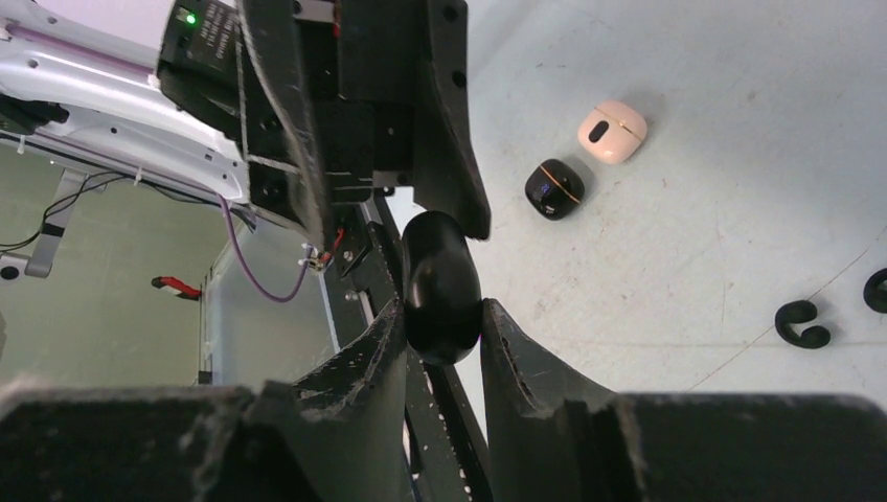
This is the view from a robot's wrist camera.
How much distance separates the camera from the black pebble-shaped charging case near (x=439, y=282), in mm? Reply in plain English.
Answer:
In this image, the depth of the black pebble-shaped charging case near (x=439, y=282) is roughly 132 millimetres.
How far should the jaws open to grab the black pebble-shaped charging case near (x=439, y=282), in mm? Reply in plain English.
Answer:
From the image, the width of the black pebble-shaped charging case near (x=439, y=282) is estimated at 23 millimetres.
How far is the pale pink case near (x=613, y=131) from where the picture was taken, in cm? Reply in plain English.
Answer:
The depth of the pale pink case near (x=613, y=131) is 34.8 centimetres.
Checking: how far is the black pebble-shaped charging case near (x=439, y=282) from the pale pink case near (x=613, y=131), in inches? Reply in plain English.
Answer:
From the black pebble-shaped charging case near (x=439, y=282) to the pale pink case near (x=613, y=131) it is 10.7 inches.
